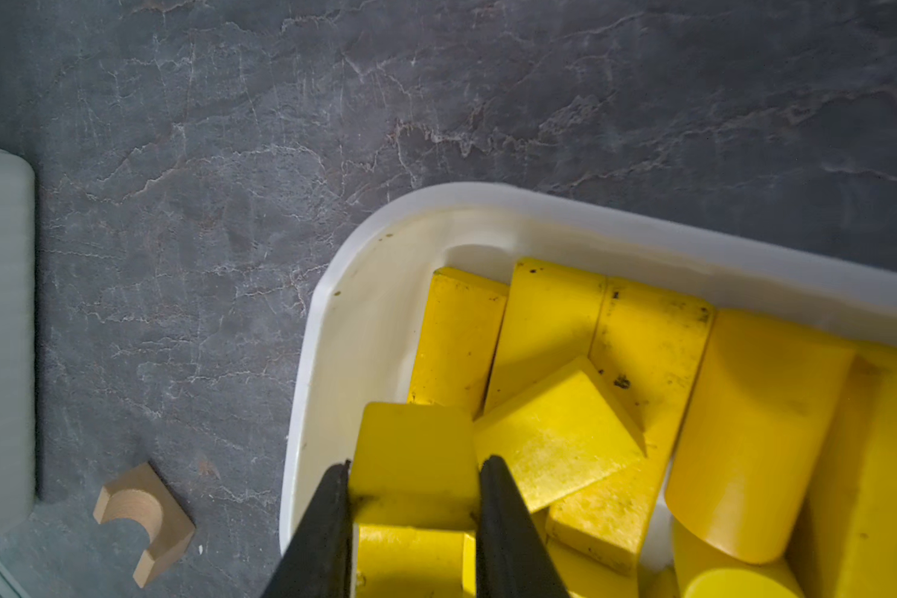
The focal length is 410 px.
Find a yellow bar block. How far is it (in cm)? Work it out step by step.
Pixel: (775, 365)
Edges: (713, 545), (789, 322)
Size in the image = sqrt((789 - 713)^2 + (545 - 322)^2) = 236 px
True size: about 6.1 cm
Distance from the camera = focal length * true size / size in the image = 410 * 6.1 / 236 = 10.6 cm
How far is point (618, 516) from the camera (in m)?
0.14
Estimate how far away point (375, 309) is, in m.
0.15
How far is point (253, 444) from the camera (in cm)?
24.0
